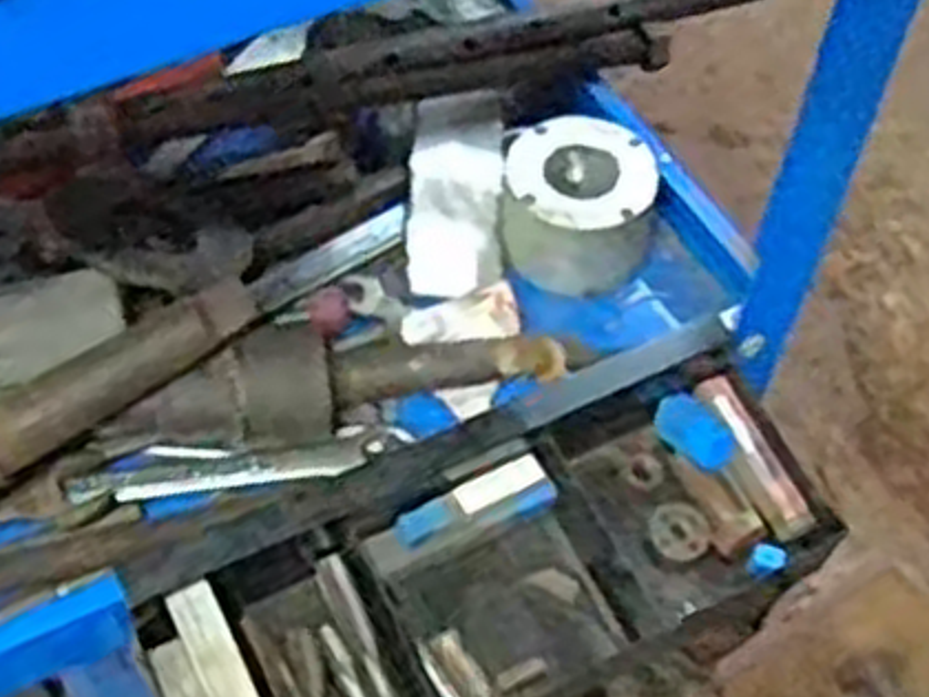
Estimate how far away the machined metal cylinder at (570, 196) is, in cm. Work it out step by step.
Edge pixels: (579, 114), (579, 299)
Actual size ~ 9.3 cm
Apparent size = 299 - 114 = 185 px
Focal length ~ 1530 px
Depth = focal length * actual size / apparent size = 1530 * 9.3 / 185 = 76.9 cm
